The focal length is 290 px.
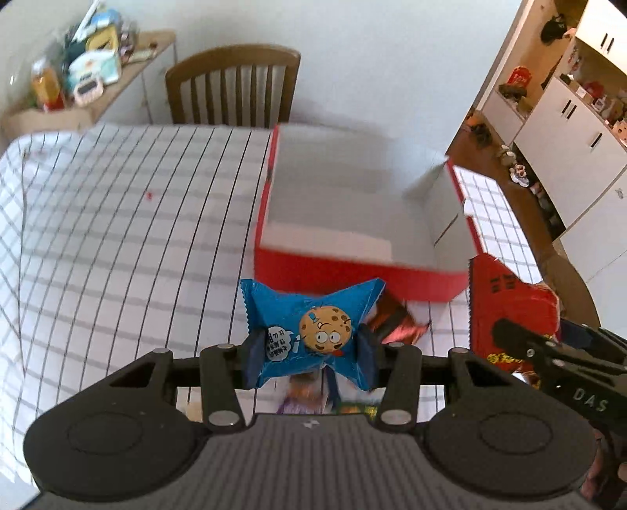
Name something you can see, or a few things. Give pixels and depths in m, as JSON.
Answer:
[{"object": "blue cookie packet", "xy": [310, 330], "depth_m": 0.132}, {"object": "checked tablecloth", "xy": [118, 235], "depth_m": 0.375}, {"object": "open red box", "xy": [353, 275], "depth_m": 0.318}, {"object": "brown foil packet", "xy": [396, 322], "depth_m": 0.308}]

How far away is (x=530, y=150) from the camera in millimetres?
1818

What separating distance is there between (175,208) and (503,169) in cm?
257.5

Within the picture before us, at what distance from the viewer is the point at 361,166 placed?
1.470ft

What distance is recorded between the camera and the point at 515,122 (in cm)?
193.8

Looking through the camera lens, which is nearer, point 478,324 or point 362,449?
point 362,449

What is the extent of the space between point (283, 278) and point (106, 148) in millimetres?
477

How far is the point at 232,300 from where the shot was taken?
0.36 meters

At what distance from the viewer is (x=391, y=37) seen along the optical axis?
0.83 meters

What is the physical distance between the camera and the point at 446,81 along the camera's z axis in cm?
96.7

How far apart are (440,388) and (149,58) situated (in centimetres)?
111.1

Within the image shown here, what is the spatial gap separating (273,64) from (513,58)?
8.619 ft

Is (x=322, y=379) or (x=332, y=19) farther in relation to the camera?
(x=332, y=19)

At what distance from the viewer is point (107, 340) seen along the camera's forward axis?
11.80 inches

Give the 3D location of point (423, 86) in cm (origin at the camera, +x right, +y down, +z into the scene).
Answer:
(47.3, -73.3, 101.0)

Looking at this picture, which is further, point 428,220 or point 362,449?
point 428,220

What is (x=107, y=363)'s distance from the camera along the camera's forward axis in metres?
0.29

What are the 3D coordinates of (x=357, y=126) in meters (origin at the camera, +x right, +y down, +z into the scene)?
(0.211, -0.607, 1.216)
